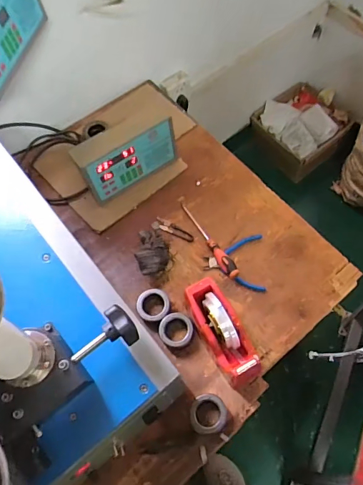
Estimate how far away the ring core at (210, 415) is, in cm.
73.4
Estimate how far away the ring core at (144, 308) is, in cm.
82.1
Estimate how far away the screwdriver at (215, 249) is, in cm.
88.9
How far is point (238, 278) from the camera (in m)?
0.873
